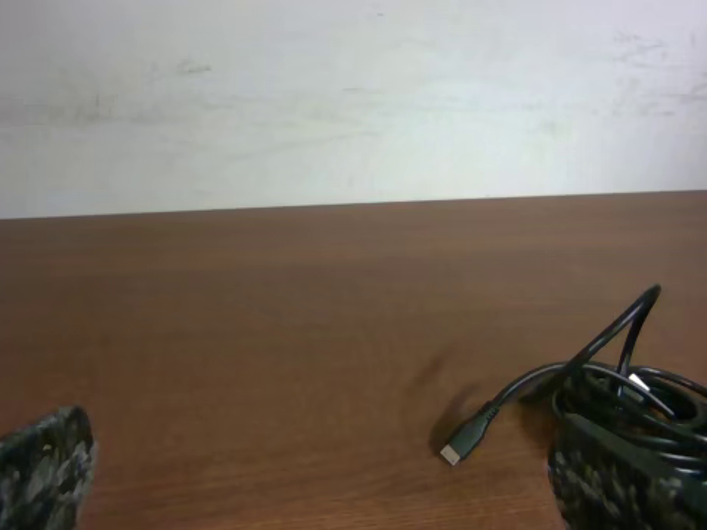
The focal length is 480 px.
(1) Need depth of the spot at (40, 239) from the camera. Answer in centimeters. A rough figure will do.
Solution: 53
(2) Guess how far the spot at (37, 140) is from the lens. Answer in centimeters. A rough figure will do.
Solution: 53
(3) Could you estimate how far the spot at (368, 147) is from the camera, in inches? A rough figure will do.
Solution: 24
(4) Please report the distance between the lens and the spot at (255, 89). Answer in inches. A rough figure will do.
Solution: 22
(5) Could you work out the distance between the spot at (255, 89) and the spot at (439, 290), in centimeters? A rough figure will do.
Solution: 32
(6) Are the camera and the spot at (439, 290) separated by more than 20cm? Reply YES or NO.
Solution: YES
